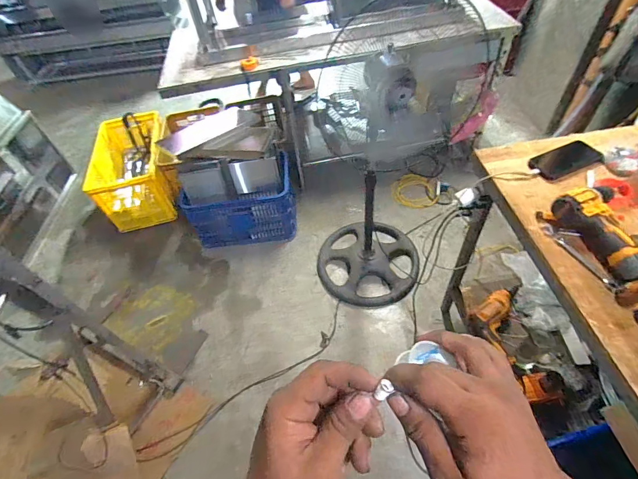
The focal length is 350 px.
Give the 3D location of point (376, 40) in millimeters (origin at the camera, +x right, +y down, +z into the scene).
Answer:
(273, -941, 1652)

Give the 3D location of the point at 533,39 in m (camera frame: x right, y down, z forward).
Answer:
(1.287, -1.200, 2.100)

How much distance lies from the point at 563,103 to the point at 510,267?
45.83 inches

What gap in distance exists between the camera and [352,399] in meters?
0.242

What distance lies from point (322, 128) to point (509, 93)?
4.435ft

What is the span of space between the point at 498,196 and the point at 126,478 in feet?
4.914

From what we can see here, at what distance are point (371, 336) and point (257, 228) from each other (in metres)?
0.777

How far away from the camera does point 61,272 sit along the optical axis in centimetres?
188.7

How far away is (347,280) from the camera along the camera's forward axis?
5.334 ft

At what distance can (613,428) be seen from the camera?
832 millimetres

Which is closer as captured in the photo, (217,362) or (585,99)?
(217,362)

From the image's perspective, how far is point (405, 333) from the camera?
147.5cm

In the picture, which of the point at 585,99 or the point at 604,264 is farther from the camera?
the point at 585,99

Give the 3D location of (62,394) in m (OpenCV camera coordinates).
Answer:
(-0.968, 0.584, 1.318)

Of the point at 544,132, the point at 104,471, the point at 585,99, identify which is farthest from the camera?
the point at 544,132

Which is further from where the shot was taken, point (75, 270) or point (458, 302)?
point (75, 270)

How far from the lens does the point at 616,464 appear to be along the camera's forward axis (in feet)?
2.720

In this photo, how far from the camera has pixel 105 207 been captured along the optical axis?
1839 mm

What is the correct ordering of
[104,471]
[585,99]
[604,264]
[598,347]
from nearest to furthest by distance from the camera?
[598,347]
[604,264]
[104,471]
[585,99]

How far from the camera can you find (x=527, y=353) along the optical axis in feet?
3.751

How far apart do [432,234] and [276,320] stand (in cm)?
86.0

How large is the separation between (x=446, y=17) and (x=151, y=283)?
1862 mm

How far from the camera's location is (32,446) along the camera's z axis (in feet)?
4.174
